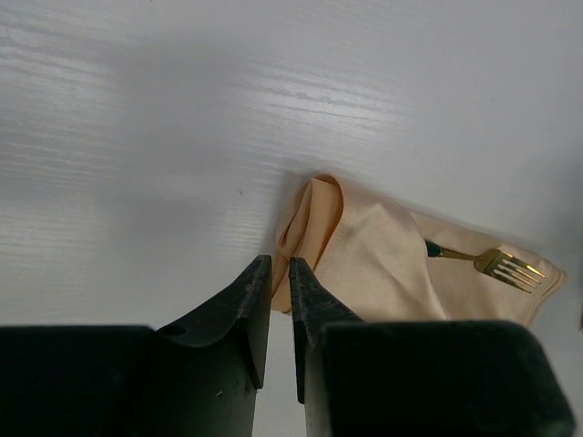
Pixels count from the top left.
The separation between the fingertips and the fork measures 20.8 cm.
The arm's lateral step to align the jaws with the napkin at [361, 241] is 4.6 cm to the right.
The approach depth from the fingertips to the napkin is about 4.4 cm.
